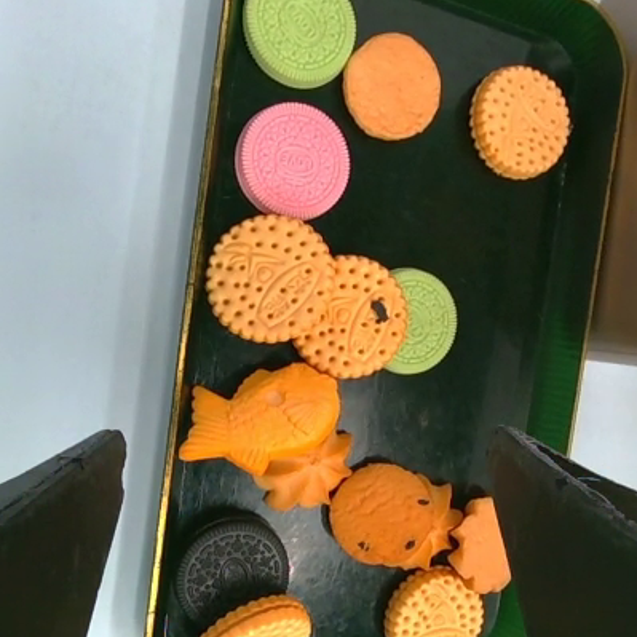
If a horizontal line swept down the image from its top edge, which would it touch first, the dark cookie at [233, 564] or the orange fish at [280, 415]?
the orange fish
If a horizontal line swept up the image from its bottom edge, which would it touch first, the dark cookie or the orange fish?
the dark cookie
